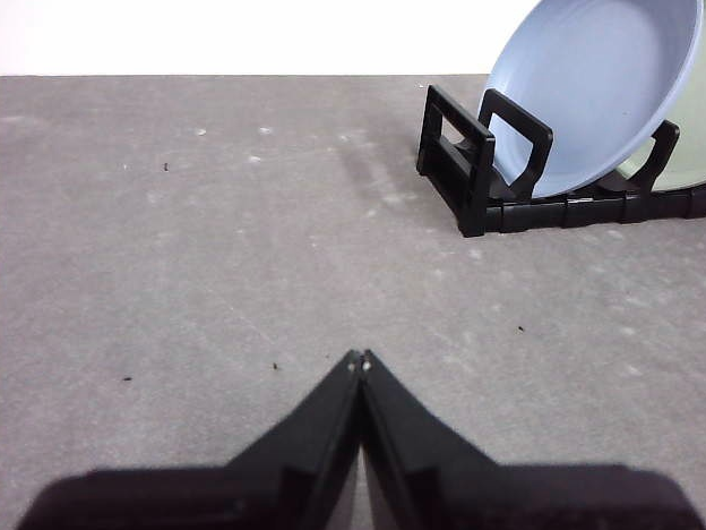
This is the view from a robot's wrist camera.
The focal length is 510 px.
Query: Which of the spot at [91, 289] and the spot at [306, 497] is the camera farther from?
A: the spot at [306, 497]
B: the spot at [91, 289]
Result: B
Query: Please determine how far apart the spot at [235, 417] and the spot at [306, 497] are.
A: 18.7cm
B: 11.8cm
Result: A
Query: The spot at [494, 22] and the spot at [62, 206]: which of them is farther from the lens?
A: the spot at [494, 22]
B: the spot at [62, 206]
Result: A
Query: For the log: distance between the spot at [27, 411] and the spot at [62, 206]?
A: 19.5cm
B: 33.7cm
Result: A
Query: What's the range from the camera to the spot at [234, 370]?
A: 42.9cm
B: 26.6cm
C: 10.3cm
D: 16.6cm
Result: B
